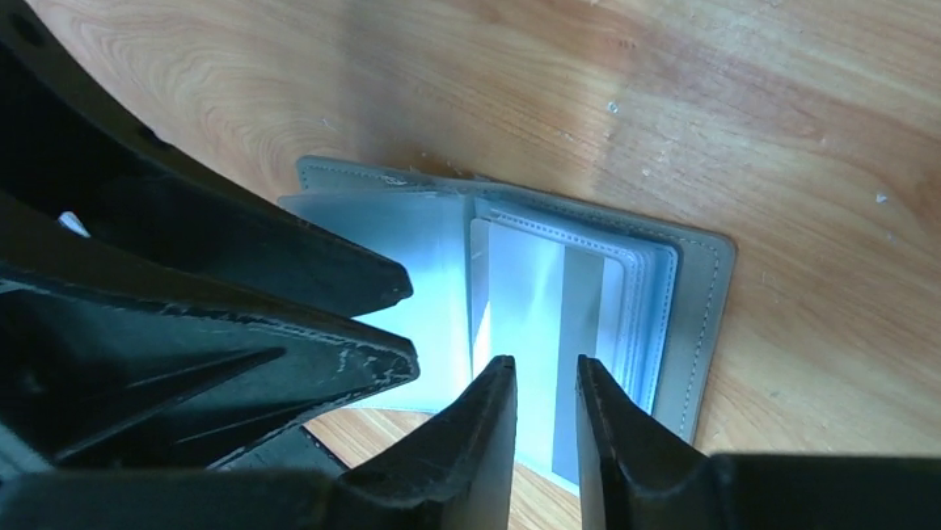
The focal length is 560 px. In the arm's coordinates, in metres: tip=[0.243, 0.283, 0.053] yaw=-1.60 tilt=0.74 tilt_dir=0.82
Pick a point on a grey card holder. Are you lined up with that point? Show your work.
Grey card holder: at (556, 278)
Spot straight below the gripper: (577, 330)
Offset right in the picture ≈ -0.007 m
Offset up in the picture ≈ 0.016 m
Picture right, in the arm's axes = (cos(yaw), sin(yaw)) = (cos(-1.60), sin(-1.60)) = (-0.029, -1.000)
Picture up, in the arm's axes = (-sin(yaw), cos(yaw)) = (1.000, -0.029)
Move = offset right × picture right + offset up × picture up = -0.007 × (-0.029, -1.000) + 0.016 × (1.000, -0.029) = (0.016, 0.007) m
Target = tip + move = (0.243, 0.283) + (0.016, 0.007) = (0.259, 0.290) m
Distance to move = √(0.016² + 0.007²) = 0.017 m
Lined up (within 0.02 m)? 0.017 < 0.02, so yes
